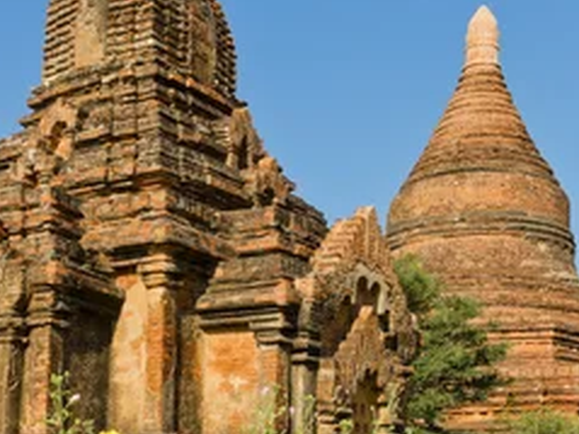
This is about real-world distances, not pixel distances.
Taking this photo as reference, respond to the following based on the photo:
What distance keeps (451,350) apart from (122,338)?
9336 millimetres

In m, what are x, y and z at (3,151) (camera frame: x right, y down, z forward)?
(-3.77, -0.86, 17.16)

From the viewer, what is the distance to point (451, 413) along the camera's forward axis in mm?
24376

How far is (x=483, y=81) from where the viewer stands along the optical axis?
30.8 meters

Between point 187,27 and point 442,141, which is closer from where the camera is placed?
point 187,27

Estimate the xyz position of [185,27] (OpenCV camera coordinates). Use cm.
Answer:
(-136, -248, 1716)

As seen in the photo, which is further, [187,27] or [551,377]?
[551,377]

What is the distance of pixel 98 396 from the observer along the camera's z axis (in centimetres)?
1443

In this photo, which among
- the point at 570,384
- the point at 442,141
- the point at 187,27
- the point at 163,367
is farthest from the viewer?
the point at 442,141

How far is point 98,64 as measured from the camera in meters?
17.0

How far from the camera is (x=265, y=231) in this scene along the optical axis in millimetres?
14775

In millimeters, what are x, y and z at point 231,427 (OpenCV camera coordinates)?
(-634, 2277, 14340)

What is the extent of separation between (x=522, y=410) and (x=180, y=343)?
11703 millimetres

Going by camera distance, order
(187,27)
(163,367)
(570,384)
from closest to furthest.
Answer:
(163,367), (187,27), (570,384)

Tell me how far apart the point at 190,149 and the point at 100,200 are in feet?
4.26

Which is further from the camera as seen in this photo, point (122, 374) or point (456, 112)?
point (456, 112)

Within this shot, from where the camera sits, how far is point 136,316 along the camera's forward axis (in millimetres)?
14566

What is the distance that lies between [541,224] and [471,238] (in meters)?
1.59

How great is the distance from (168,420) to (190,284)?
156 cm

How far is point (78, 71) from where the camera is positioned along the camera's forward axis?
55.7ft

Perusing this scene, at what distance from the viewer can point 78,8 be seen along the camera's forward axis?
57.5 ft

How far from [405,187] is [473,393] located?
23.6 ft

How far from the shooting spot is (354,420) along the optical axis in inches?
602
